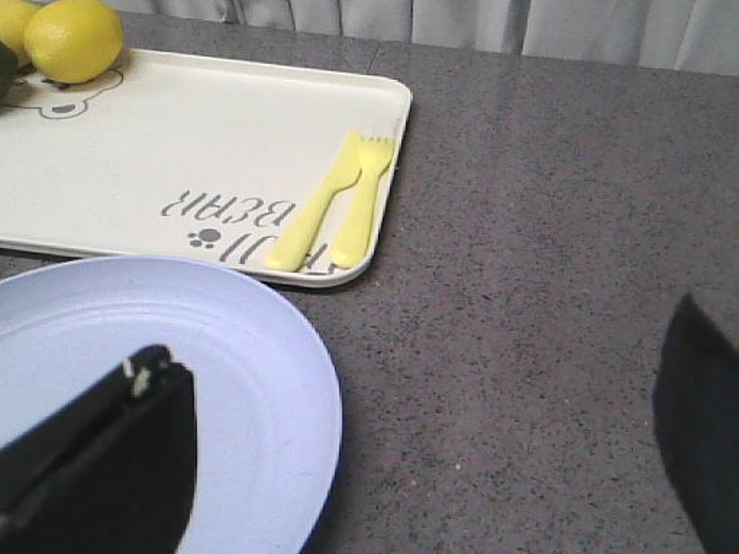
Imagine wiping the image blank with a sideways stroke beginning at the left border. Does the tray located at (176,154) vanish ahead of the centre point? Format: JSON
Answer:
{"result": "yes"}
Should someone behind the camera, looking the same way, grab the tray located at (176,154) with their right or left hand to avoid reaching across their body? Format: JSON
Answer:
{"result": "left"}
